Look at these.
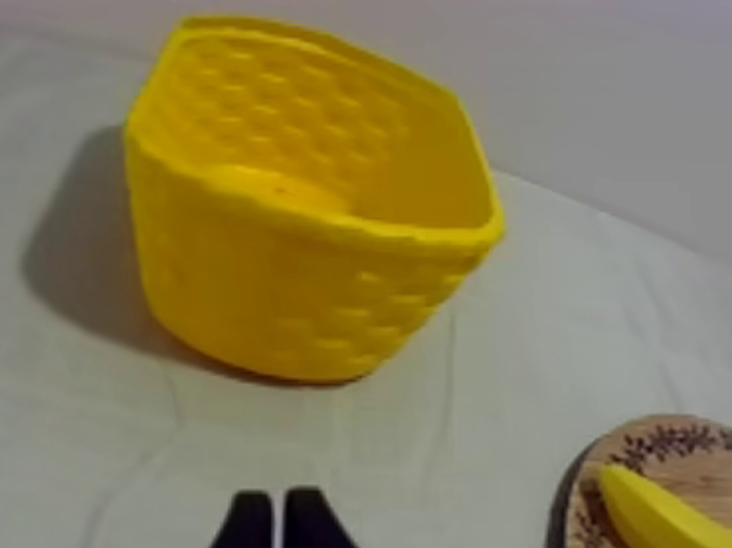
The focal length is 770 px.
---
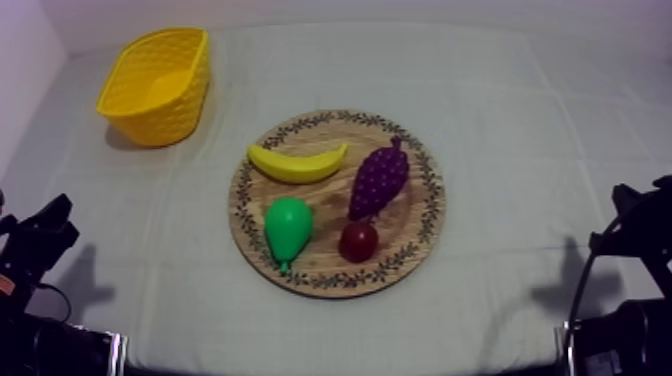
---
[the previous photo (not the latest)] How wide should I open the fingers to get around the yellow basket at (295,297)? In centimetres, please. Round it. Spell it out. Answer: Seventeen centimetres
